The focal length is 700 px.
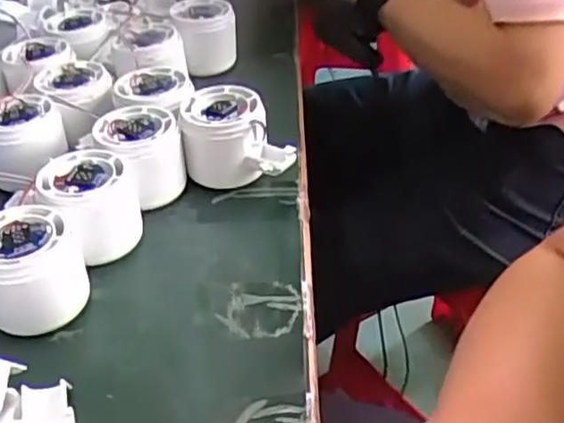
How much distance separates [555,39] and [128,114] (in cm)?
35.8

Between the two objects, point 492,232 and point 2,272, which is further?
point 492,232

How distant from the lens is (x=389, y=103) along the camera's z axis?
1.07 meters

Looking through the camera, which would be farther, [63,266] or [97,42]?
[97,42]

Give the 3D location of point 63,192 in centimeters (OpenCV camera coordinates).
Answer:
(-12.6, -1.1, 39.8)

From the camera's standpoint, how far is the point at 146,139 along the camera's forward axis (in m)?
0.44

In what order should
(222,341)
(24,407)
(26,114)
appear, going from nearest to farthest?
(24,407), (222,341), (26,114)

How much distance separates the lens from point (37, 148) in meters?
0.47

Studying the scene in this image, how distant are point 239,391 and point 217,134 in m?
0.18

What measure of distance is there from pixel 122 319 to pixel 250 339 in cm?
7.8

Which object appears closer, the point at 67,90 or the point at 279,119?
the point at 67,90

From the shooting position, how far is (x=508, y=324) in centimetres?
33.8

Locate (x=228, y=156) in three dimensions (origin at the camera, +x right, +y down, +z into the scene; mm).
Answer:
(-36, -37, 467)

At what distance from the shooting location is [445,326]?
144.2 centimetres

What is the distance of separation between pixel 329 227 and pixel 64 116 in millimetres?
596

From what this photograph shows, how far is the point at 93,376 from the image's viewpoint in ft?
1.13

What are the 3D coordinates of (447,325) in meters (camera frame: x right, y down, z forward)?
(0.336, 0.234, 1.443)

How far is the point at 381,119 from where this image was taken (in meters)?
1.06

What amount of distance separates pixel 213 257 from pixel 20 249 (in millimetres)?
117

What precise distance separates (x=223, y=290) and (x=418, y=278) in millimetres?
510

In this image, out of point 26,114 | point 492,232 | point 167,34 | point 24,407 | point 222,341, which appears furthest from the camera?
point 492,232

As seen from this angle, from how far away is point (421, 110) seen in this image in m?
1.06

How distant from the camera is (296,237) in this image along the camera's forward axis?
17.37 inches
